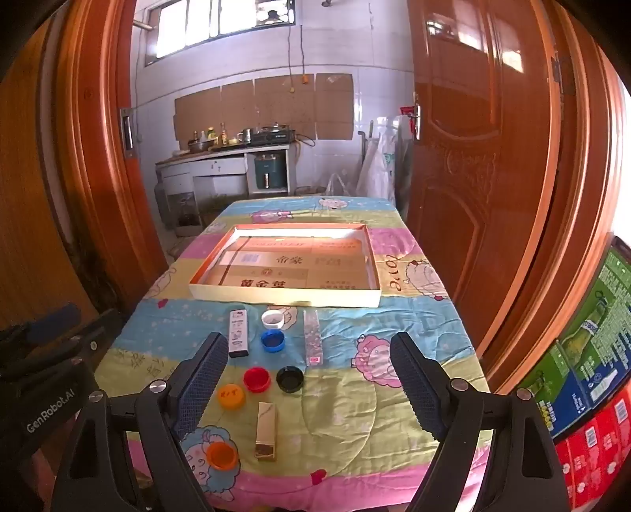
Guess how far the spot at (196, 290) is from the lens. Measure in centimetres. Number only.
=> 36.1
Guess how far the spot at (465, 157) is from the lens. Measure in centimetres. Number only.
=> 59.7
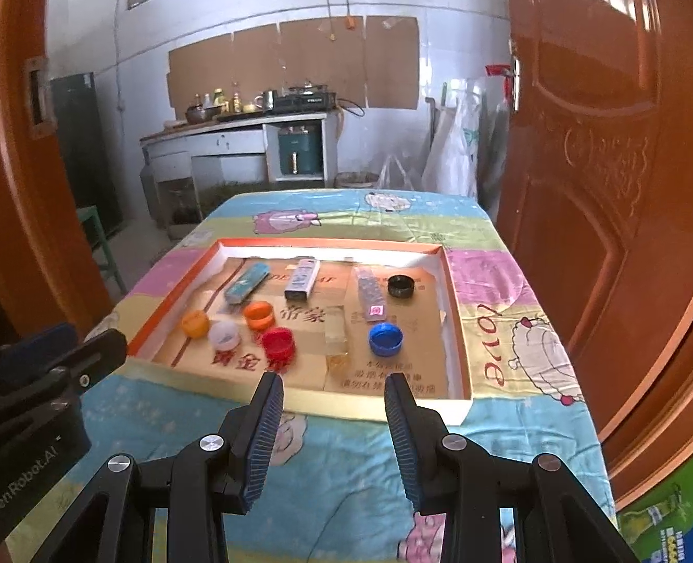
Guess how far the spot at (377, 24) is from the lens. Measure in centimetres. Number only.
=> 155.3
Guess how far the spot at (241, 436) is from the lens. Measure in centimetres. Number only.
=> 7.9
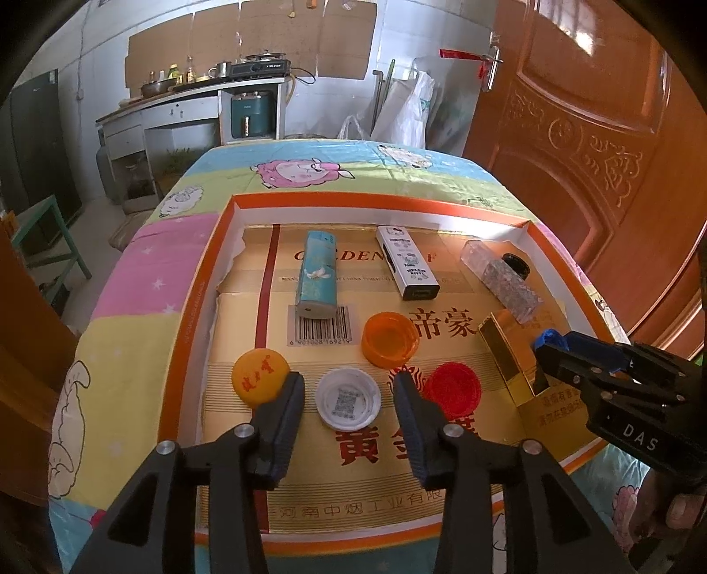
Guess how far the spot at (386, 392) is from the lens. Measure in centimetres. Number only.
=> 13.6
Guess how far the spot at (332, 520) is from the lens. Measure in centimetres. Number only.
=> 9.3
